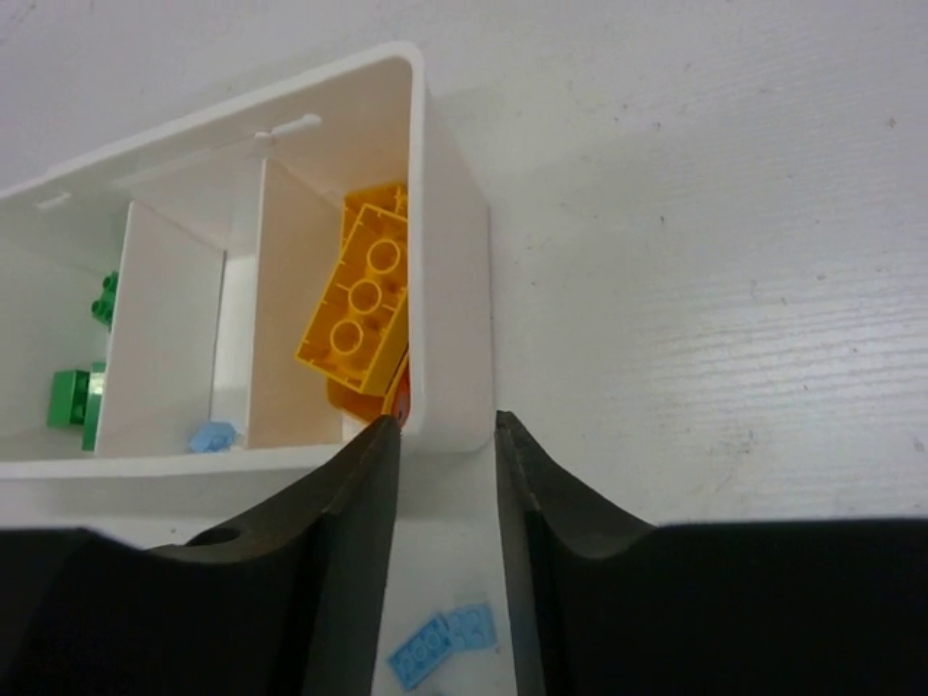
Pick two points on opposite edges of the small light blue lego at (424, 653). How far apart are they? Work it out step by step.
True size: about 1.5 cm
Edges: (410, 638), (436, 666)
Apparent size = sqrt((436 - 410)^2 + (666 - 638)^2) = 38 px
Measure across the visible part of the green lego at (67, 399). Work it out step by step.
True size: about 3.2 cm
Edges: (64, 427), (72, 370)
Apparent size = sqrt((72 - 64)^2 + (427 - 370)^2) = 58 px
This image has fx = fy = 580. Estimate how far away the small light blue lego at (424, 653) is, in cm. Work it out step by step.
Distance from the camera = focal length * true size / apparent size = 580 * 1.5 / 38 = 22.9 cm
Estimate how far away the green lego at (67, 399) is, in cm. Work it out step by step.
Distance from the camera = focal length * true size / apparent size = 580 * 3.2 / 58 = 32.0 cm
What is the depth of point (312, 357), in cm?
20.9
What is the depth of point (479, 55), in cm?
29.6
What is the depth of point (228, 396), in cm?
30.9
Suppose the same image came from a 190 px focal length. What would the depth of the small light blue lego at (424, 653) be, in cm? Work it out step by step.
Distance from the camera = focal length * true size / apparent size = 190 * 1.5 / 38 = 7.5 cm
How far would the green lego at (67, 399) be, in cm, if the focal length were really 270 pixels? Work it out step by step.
Distance from the camera = focal length * true size / apparent size = 270 * 3.2 / 58 = 14.9 cm
